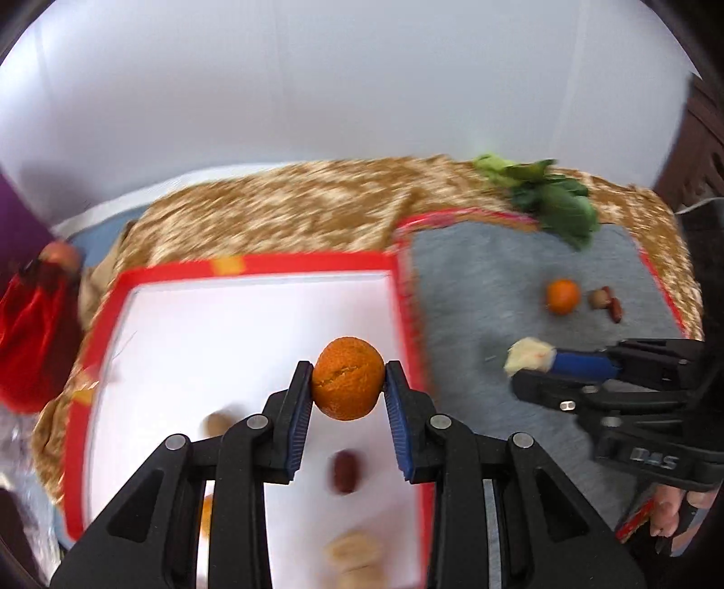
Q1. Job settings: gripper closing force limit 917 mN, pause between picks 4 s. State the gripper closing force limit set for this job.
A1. The gripper closing force limit is 917 mN.

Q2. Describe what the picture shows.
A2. A black gripper holds a small orange fruit above a white board with a red border, next to a grey surface with a few small items, leafy greens and shiny gold fabric, while another black gripper reaches in from the right.

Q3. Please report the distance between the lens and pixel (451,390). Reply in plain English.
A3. It's 17.9 centimetres away.

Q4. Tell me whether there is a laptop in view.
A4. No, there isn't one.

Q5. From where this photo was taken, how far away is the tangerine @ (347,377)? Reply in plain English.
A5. The depth is 10.1 centimetres.

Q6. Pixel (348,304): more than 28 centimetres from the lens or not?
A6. no

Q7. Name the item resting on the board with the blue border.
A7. The board's border is red, not blue; a dark reddish-brown oval item is among those on it.

